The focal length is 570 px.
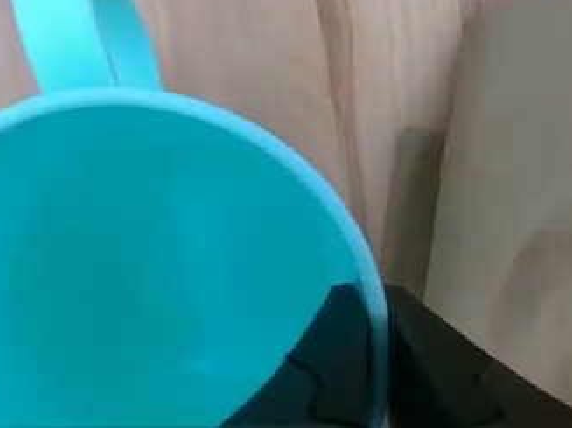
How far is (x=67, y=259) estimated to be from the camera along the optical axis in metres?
0.127

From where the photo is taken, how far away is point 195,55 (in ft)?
0.573

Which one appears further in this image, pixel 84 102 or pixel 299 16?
pixel 299 16

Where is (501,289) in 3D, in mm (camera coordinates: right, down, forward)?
(62, 21, 158)

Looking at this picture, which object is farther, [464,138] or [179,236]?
[464,138]

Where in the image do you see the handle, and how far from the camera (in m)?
(76, 20), 0.106 m

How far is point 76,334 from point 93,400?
1.6 centimetres

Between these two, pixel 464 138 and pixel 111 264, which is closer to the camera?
pixel 111 264

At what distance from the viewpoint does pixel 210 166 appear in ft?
0.386

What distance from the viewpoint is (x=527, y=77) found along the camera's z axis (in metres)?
0.170

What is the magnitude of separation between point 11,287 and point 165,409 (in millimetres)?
46

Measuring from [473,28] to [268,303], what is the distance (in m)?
0.107

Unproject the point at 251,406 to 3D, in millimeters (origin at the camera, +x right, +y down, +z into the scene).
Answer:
(-4, 21, 63)

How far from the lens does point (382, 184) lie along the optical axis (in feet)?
0.601

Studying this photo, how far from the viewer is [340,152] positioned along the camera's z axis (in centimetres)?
18.1

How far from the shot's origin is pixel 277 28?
17.7cm

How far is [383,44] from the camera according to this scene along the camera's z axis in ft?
0.591

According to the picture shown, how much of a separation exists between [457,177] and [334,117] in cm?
4.4
